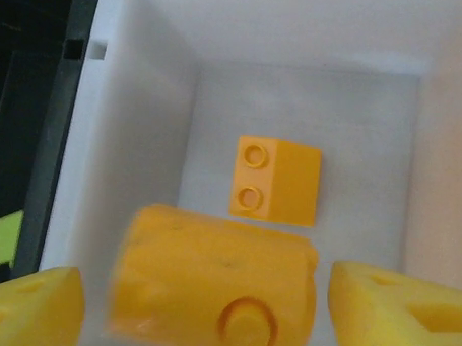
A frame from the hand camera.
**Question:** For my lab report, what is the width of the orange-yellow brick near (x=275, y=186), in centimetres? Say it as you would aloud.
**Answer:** three centimetres

